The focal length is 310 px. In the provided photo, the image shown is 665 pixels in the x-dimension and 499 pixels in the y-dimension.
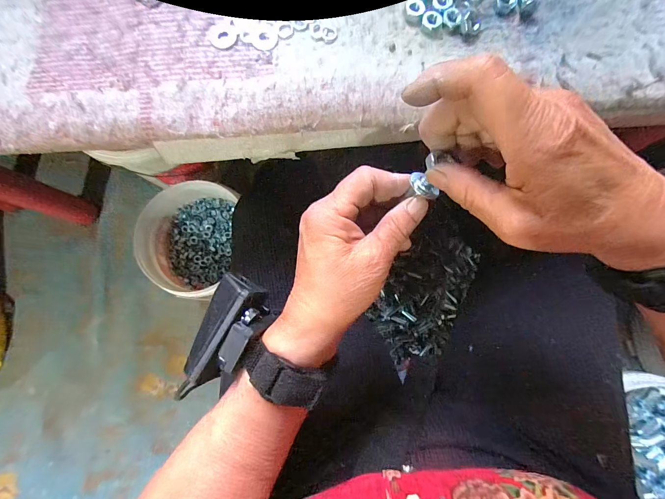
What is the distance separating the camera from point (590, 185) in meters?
0.13

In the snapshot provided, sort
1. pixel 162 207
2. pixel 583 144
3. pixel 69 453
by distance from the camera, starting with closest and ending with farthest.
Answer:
pixel 583 144
pixel 162 207
pixel 69 453

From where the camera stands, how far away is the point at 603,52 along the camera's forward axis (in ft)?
0.81

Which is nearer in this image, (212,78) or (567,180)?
(567,180)

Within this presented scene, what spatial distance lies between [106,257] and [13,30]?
1.910 feet

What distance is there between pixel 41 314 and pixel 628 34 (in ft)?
3.55

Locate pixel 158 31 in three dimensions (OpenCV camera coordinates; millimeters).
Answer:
(-144, -181, 258)

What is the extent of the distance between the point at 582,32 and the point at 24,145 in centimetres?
46.1

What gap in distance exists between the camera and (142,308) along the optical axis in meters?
0.74

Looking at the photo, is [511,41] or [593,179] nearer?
[593,179]

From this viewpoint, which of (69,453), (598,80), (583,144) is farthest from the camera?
(69,453)

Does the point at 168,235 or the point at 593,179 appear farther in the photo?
the point at 168,235

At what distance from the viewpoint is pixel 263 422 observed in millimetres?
190

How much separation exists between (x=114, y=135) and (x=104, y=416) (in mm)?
735

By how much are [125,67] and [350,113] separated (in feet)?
0.61

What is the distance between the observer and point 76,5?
0.879ft

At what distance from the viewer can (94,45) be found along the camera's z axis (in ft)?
0.85

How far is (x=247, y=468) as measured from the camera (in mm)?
192

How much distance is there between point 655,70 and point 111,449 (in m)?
1.07

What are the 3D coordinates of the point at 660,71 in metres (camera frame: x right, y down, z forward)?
(0.257, -0.139, 0.243)

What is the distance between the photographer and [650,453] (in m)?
0.44

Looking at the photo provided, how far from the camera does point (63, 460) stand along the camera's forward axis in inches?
26.67

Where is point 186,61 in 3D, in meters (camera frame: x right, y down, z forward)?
(-0.118, -0.151, 0.251)
